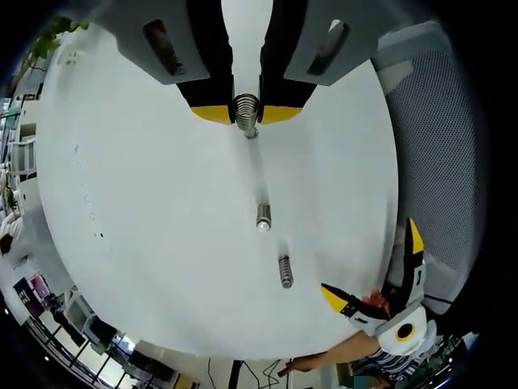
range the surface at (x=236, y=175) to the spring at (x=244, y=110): 11.9 cm
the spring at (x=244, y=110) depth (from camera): 10.1 cm
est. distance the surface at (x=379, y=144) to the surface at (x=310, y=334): 42.5 cm
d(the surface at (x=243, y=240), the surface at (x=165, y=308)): 29.6 cm
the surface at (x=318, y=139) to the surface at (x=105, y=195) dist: 37.9 cm
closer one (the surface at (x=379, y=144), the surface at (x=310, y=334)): the surface at (x=379, y=144)
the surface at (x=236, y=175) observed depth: 21.5 cm
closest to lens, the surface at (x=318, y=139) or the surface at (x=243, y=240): the surface at (x=318, y=139)
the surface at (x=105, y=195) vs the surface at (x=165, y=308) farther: the surface at (x=165, y=308)
